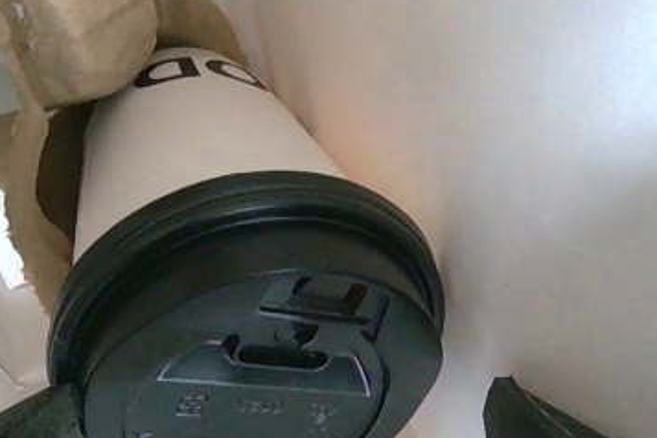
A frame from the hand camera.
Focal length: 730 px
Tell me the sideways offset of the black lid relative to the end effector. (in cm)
left by 0.7 cm
